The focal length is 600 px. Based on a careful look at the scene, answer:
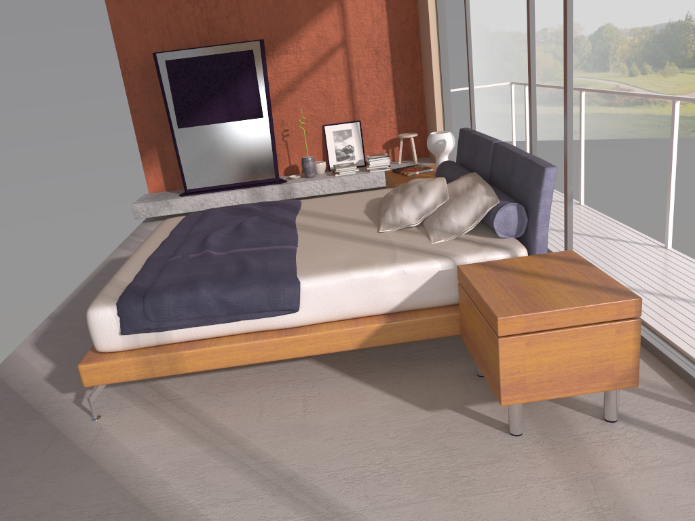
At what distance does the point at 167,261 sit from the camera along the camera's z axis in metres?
3.38

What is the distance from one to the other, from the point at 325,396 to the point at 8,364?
2162 millimetres

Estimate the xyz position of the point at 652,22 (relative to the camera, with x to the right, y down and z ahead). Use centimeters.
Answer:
(1001, -781, 1976)

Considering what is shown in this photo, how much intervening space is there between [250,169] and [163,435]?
4.51 m

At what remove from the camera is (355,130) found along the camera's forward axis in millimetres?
7296

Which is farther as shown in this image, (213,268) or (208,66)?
(208,66)

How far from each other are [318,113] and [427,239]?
171 inches

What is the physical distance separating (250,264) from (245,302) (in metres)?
0.26

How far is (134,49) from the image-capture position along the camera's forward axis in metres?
6.87

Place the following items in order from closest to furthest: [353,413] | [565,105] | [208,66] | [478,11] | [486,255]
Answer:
[353,413] < [486,255] < [565,105] < [208,66] < [478,11]

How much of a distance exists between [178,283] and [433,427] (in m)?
1.41

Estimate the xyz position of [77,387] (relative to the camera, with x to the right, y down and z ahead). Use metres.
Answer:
(-1.51, 0.71, 3.37)

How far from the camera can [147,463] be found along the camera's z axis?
2.61 meters

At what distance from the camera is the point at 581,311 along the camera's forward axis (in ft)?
7.50

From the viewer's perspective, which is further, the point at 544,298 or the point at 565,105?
the point at 565,105

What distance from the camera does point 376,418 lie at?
2726mm

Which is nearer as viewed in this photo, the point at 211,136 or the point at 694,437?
the point at 694,437

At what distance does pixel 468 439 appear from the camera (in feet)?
8.23

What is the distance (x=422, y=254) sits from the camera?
120 inches

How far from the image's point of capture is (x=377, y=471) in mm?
2384

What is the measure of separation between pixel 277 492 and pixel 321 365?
100cm

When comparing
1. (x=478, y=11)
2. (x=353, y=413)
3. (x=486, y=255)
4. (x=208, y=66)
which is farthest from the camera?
(x=478, y=11)

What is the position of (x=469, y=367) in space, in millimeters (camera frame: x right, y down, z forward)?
(620, 544, 3061)
